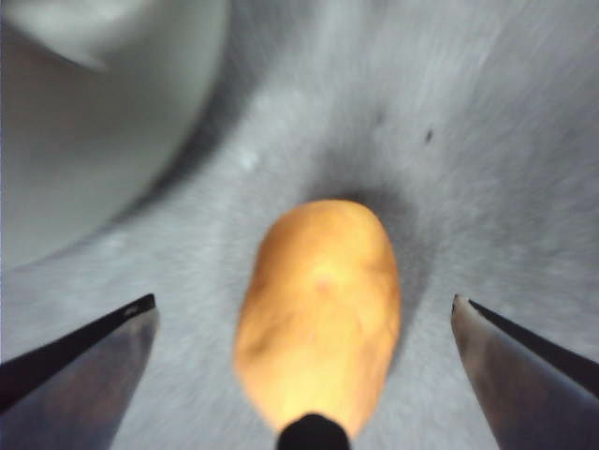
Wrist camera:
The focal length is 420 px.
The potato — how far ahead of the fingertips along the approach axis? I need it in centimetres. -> 1.0
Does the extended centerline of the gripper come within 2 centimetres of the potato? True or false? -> true
